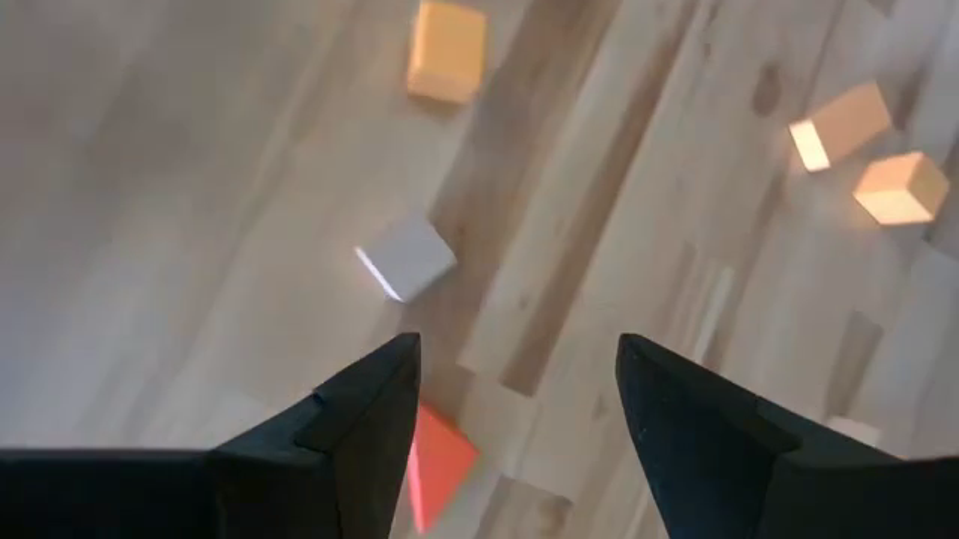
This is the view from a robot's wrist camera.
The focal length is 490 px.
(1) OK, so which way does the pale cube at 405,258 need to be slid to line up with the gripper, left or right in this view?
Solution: right
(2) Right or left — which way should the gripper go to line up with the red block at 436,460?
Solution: left
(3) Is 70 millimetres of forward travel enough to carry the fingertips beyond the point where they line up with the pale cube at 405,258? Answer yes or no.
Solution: no
